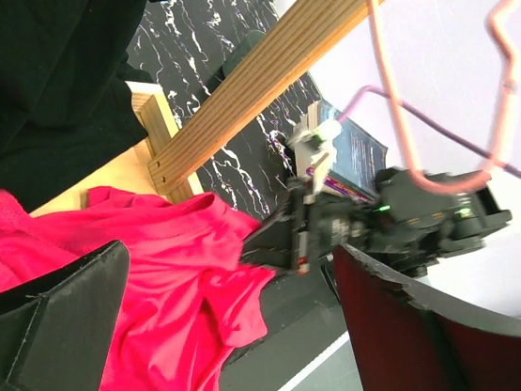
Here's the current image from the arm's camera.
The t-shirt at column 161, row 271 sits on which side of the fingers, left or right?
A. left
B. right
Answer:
A
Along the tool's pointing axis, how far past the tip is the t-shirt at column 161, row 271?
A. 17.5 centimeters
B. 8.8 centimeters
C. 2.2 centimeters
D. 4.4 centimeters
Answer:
B
